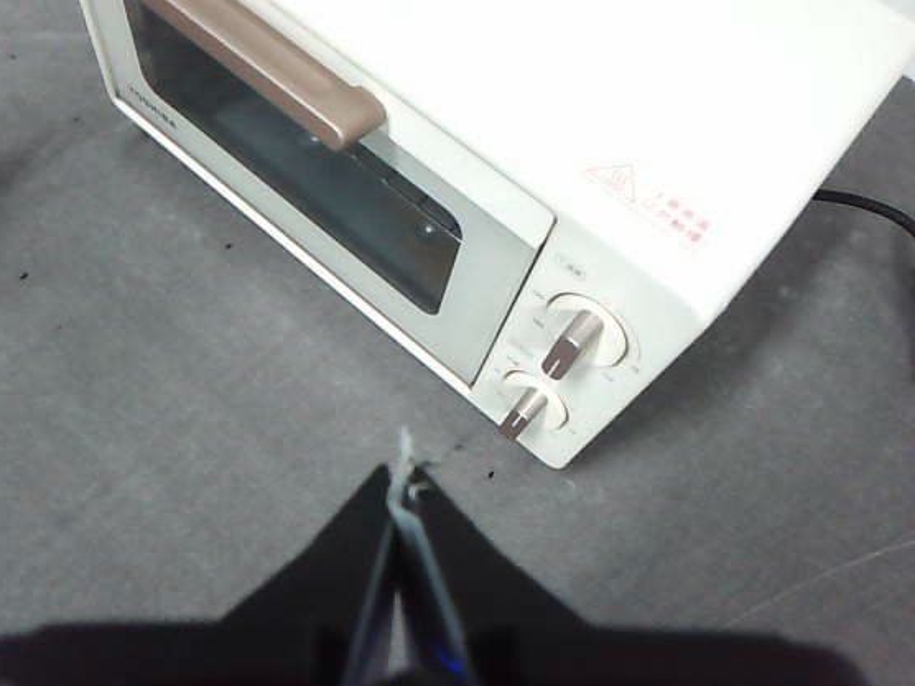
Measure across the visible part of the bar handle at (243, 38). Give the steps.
True span ~ 2.4 cm
Opposite edges: (224, 64), (259, 19)
Span in the image = sqrt((259 - 224)**2 + (64 - 19)**2) = 57 px
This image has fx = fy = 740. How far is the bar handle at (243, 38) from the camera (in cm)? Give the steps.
Distance from the camera = focal length * true span / span in the image = 740 * 2.4 / 57 = 31.2 cm
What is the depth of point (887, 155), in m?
0.584
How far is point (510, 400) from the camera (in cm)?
37.5
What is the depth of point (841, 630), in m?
0.409
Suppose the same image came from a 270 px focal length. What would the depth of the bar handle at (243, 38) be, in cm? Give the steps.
Distance from the camera = focal length * true span / span in the image = 270 * 2.4 / 57 = 11.4 cm
